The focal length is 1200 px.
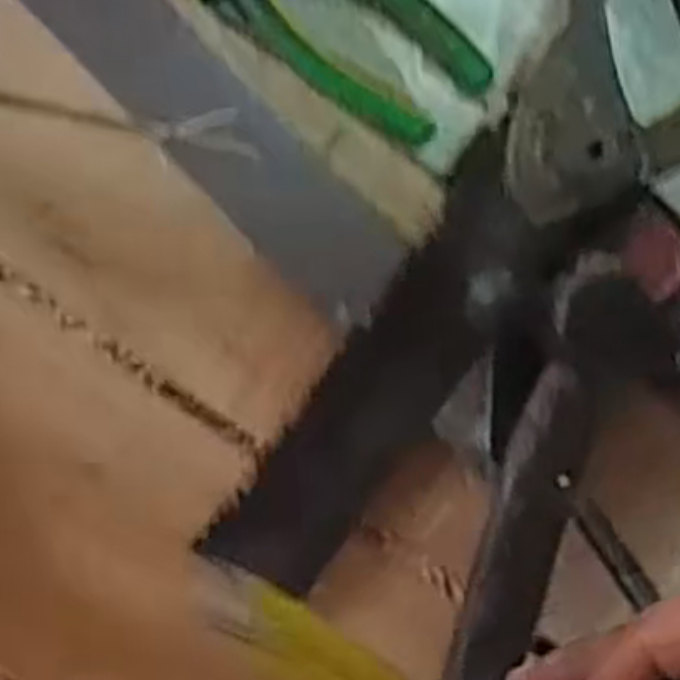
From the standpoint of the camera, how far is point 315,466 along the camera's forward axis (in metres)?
0.448

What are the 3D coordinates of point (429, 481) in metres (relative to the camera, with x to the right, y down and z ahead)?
(0.034, 0.054, 0.452)

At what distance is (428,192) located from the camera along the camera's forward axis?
0.467 m

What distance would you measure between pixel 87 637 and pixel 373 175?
0.204m

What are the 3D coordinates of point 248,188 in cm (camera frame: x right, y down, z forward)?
(-3.4, -5.5, 45.5)

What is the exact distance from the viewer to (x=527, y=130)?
1.503 ft

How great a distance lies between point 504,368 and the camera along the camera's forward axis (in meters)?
0.456

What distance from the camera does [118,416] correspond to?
1.454 ft

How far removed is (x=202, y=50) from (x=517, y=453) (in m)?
0.187

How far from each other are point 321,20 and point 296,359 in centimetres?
13.3

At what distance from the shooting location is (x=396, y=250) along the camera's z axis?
0.462 m

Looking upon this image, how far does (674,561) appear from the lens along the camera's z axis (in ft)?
1.522

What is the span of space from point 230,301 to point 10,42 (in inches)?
4.79

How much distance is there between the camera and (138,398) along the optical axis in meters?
0.445

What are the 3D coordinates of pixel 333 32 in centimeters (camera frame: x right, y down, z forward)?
(-0.2, -11.8, 48.2)

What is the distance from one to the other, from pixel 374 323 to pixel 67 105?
137 mm

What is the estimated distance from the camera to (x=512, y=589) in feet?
1.396

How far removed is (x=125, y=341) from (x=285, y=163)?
0.291 feet
